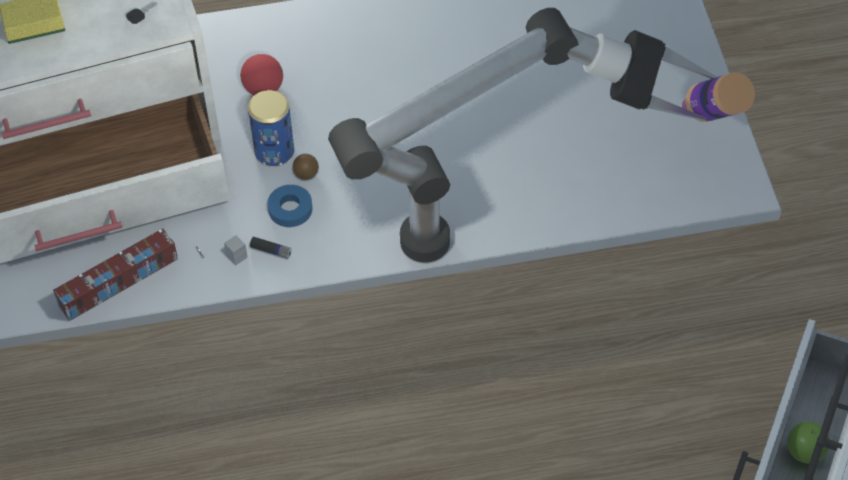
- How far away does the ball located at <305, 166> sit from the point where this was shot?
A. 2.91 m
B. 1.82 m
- A. 2.91 m
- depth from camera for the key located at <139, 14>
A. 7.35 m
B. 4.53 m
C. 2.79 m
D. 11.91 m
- C. 2.79 m
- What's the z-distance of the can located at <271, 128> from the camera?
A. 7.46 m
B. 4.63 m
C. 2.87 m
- C. 2.87 m
